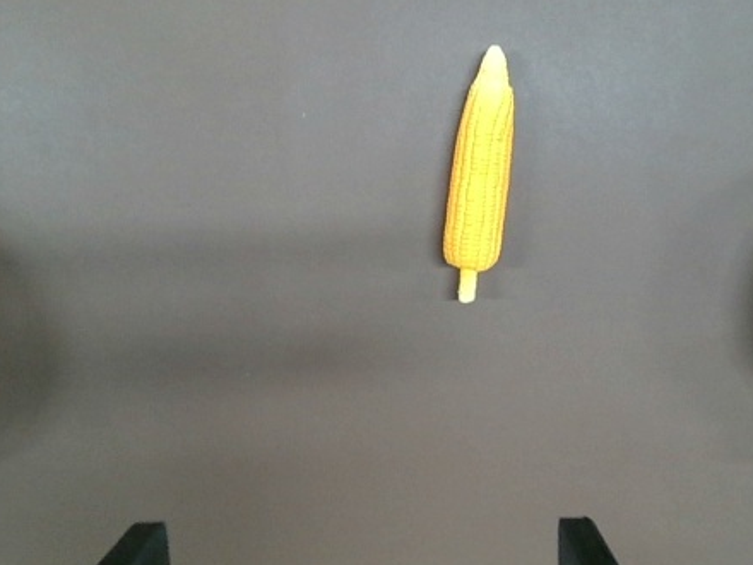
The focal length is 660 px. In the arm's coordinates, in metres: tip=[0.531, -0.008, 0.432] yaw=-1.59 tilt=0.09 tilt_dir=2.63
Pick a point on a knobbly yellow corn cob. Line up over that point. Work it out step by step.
Knobbly yellow corn cob: pixel (471, 228)
Going straight down, the gripper lands at: (414, 256)
Gap right in the image: about 0.048 m
Gap up in the image: about 0.029 m
Image right, in the arm's axes = (cos(yaw), sin(yaw)) = (cos(-1.59), sin(-1.59)) = (-0.019, -1.000)
Image up, in the arm's axes = (-sin(yaw), cos(yaw)) = (1.000, -0.019)
Move = gap right * image right + gap up * image up = 0.048 * (-0.019, -1.000) + 0.029 * (1.000, -0.019) = (0.028, -0.049) m
New position = tip + move = (0.531, -0.008) + (0.028, -0.049) = (0.559, -0.057) m
Distance to move = sqrt(0.028^2 + (-0.049)^2) = 0.056 m
Lined up before moving (within 0.02 m)? 0.056 >= 0.02, so no
